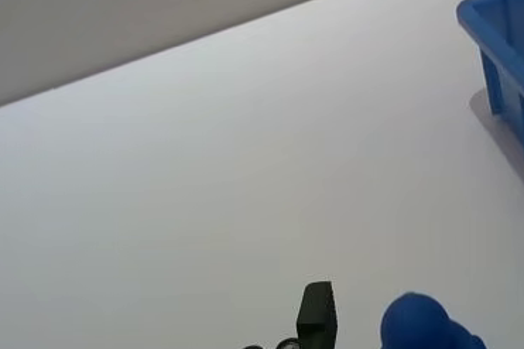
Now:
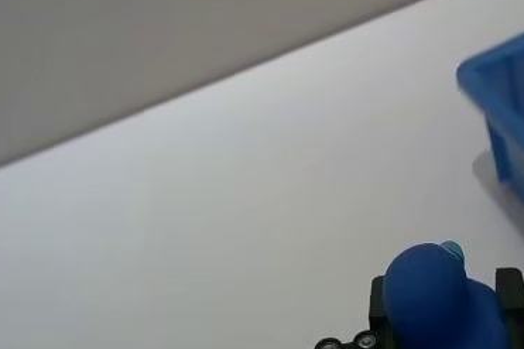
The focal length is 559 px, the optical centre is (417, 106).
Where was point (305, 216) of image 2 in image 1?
[314, 140]
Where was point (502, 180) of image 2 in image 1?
[494, 113]
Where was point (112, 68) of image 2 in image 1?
[141, 7]
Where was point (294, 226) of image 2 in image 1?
[304, 148]
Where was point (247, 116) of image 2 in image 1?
[265, 55]
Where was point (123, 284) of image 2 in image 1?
[149, 191]
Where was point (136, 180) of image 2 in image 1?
[161, 107]
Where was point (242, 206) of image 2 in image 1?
[257, 131]
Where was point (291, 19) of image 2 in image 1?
out of view
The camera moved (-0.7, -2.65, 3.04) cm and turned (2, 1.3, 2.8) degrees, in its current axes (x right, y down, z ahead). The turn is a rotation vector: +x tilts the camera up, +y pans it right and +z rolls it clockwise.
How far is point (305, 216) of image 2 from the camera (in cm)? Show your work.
In image 1: (314, 140)
Lens distortion: small
Corrected for the turn = (314, 140) rotated by (-2, -1.3, -2.8) degrees = (303, 165)
Shift in y = 165 - 216 = -51 px
Pixels from centre = 165 - 106 = 59 px
Depth = (focal length * move down - pixels from centre * move ahead) / shift = (559 * (-2.65) - 59 * 3.04) / (-51) = (-1481.35 - 179.36) / (-51) = -1660.71 / (-51) = 32.6 cm
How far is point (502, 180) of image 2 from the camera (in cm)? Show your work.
In image 1: (494, 113)
Lens distortion: small
Corrected for the turn = (494, 113) rotated by (-2, -1.3, -2.8) degrees = (482, 129)
Shift in y = 129 - 180 = -51 px
Pixels from centre = 129 - 106 = 23 px
Depth = (focal length * move down - pixels from centre * move ahead) / shift = (559 * (-2.65) - 23 * 3.04) / (-51) = (-1481.35 - 69.92) / (-51) = -1551.27 / (-51) = 30.4 cm
